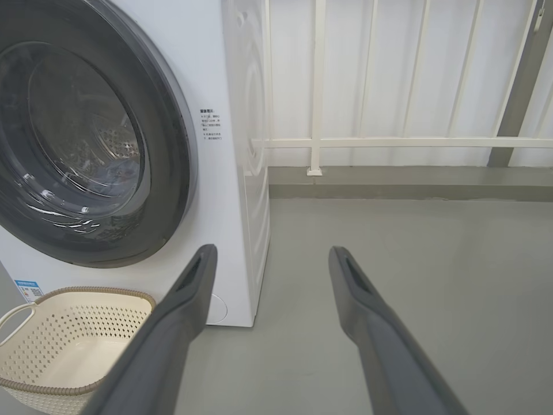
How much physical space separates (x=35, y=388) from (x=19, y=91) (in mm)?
486

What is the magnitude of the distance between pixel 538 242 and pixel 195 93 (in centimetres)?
110.3

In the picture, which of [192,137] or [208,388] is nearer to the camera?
[192,137]

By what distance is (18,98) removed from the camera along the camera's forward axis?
0.464 m

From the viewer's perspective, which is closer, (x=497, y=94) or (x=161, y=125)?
(x=161, y=125)

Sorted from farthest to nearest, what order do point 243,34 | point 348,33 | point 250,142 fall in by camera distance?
point 348,33
point 250,142
point 243,34

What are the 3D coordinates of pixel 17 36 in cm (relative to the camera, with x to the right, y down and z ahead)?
(-36.9, -24.5, 36.6)

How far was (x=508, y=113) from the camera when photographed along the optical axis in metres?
1.162

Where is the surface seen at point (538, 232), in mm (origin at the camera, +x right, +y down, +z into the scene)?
(875, 84, 946)

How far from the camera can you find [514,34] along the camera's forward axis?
40.91 inches

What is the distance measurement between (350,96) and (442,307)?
0.842 m

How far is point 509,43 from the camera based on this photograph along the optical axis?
105.4 centimetres

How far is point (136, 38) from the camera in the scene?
347 mm

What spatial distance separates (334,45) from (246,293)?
0.981m

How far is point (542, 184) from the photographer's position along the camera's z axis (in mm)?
1139

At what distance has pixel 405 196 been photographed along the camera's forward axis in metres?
1.206

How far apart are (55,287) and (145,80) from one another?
1.799 feet

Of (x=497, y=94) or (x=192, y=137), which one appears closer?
(x=192, y=137)

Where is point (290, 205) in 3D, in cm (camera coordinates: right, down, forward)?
(5.7, -0.8, 118.8)

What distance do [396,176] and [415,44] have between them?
520 mm

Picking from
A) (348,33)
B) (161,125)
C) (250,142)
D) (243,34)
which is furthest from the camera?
(348,33)

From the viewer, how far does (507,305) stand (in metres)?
0.680

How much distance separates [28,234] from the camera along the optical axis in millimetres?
505
